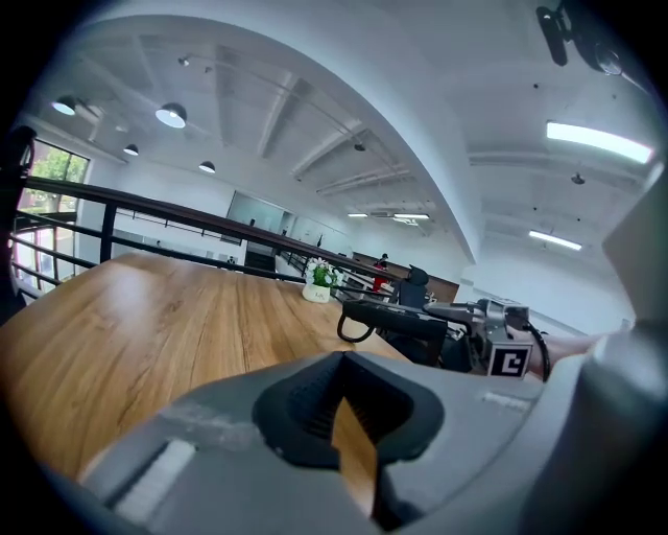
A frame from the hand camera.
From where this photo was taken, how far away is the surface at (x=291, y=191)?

About 539.3 centimeters.

